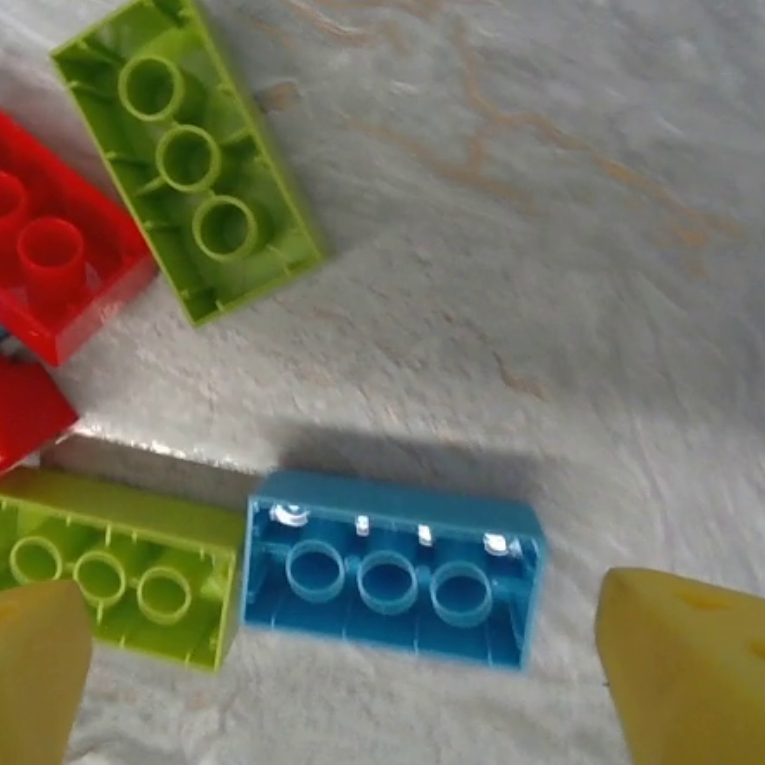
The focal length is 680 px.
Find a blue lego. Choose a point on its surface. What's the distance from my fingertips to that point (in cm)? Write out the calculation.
Where the fingertips would meet: at (342, 606), depth ≈ 9.3 cm
Blue lego: at (419, 570), depth ≈ 15.3 cm
Forward = object depth - fingertip depth = 15.3 - 9.3 = 6.0 cm
Right of the fingertips ≈ 1.8 cm
Down from the fingertips ≈ 1.4 cm
Straight-line distance = √(forward² + right² + down²) = √(6.0² + 1.8² + 1.4²) = 6.4 cm
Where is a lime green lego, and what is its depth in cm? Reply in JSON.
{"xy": [153, 558], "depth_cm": 16.2}
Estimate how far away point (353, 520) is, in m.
0.154
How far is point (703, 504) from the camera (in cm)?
15.7
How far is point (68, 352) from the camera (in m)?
0.145
